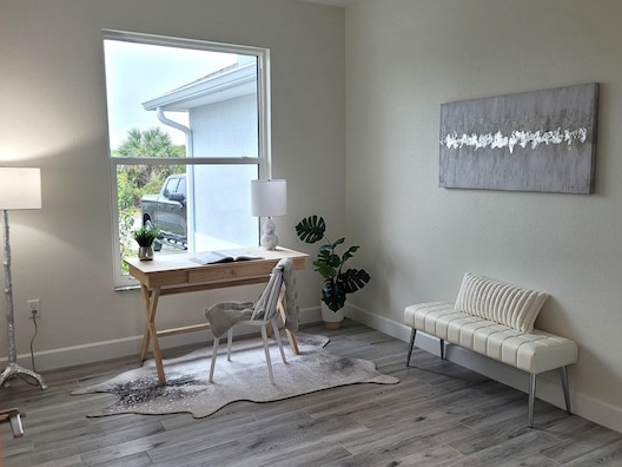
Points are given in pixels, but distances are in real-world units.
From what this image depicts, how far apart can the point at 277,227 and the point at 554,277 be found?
2.41 metres

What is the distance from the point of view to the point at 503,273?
11.5 feet

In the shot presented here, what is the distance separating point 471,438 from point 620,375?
0.88 metres

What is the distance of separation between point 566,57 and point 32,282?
3771 millimetres

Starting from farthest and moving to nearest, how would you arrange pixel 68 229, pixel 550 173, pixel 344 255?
pixel 344 255 → pixel 68 229 → pixel 550 173

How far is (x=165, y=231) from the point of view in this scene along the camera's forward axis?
4384 millimetres

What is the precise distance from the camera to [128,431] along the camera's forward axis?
9.96 ft

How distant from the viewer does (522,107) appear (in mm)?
3248

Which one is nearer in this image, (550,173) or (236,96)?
(550,173)

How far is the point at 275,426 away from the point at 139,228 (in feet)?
6.62

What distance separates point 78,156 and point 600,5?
348 cm

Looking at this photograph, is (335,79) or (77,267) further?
(335,79)

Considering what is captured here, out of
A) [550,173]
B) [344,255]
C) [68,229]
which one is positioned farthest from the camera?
[344,255]

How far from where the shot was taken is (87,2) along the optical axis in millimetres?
3860

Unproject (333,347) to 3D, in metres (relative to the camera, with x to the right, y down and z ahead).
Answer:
(0.19, 0.91, 4.31)

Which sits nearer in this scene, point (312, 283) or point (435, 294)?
point (435, 294)

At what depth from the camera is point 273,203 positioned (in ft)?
13.7

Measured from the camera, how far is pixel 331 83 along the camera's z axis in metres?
4.89

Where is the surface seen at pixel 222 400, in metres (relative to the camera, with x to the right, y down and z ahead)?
(-0.55, 1.03, 3.36)

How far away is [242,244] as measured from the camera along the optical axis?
4774mm

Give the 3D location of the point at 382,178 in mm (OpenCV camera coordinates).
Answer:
(617, -474, 4613)

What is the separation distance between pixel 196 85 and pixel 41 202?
4.85ft

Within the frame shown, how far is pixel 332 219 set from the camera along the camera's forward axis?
5.06m
